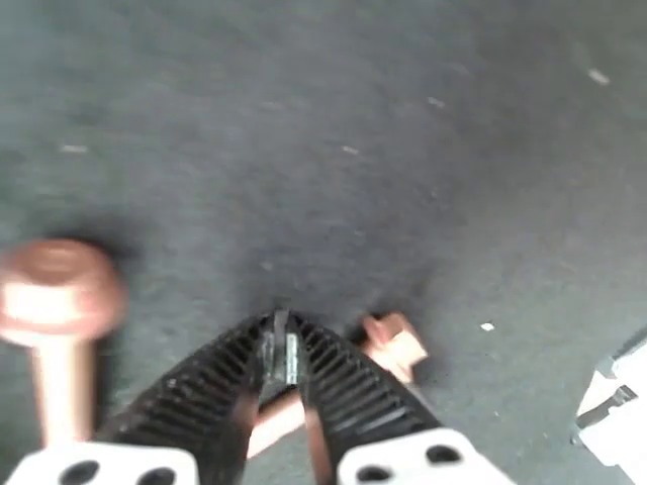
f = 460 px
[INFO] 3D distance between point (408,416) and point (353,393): 1.2cm.
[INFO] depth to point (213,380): 9.2cm.
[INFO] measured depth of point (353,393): 8.8cm.
